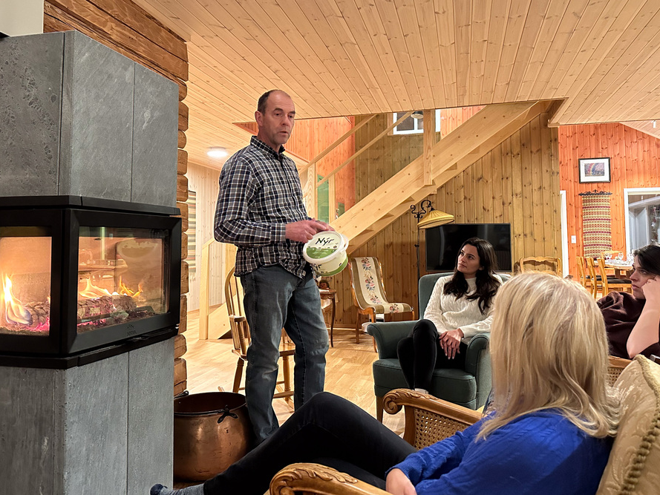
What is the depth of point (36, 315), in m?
1.483
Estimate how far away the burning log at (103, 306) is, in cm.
164.1
